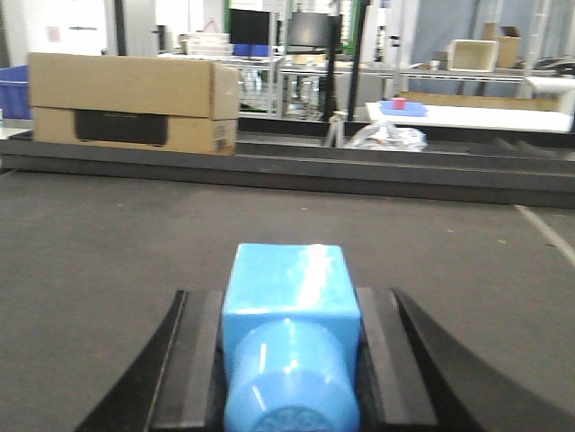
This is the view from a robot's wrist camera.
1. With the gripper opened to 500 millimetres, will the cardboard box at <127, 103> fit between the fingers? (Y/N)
Y
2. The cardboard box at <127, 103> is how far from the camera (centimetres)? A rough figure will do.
roughly 107 centimetres
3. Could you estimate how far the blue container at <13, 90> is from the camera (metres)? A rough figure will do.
roughly 1.69 metres
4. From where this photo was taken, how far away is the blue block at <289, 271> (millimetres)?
roughly 112 millimetres
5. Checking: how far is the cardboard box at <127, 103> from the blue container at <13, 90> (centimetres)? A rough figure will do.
roughly 91 centimetres
